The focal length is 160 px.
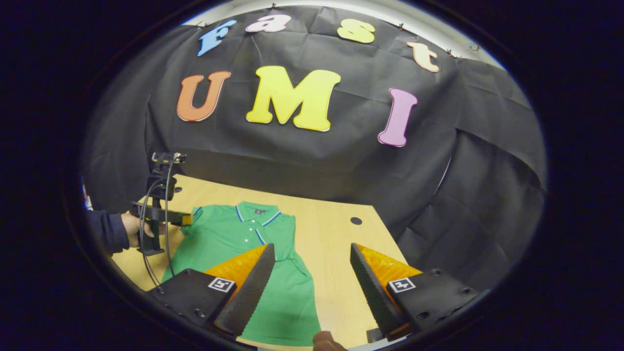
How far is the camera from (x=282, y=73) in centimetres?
50.3

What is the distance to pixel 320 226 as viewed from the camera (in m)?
0.569

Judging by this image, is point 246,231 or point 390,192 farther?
point 390,192

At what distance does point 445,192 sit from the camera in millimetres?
623

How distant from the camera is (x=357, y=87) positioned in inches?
20.83

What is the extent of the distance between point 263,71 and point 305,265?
83.7 cm

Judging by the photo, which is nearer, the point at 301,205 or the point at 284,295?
the point at 284,295

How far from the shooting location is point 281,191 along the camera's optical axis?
741 millimetres

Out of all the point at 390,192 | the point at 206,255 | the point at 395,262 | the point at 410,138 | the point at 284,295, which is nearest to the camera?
the point at 395,262

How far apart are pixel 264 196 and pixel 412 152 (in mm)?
743

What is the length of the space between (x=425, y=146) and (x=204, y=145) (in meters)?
1.077

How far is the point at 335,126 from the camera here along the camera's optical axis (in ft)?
1.962

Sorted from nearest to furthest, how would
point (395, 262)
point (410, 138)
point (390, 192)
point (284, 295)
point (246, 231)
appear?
point (395, 262) → point (284, 295) → point (246, 231) → point (410, 138) → point (390, 192)

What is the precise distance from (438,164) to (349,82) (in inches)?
25.63

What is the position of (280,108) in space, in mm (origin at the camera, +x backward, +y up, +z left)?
(-567, 330, 131)

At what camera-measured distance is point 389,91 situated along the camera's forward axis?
525 mm

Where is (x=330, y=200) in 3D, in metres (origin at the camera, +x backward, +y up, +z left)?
(-0.773, -0.111, -0.087)

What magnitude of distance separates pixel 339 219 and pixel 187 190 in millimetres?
723

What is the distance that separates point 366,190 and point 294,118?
20.02 inches

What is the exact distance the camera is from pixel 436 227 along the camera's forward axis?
0.640 metres

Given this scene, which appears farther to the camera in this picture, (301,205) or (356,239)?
(301,205)

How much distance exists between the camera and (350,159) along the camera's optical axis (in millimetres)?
660

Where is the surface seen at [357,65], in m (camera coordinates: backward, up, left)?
(-0.489, 0.583, -0.199)
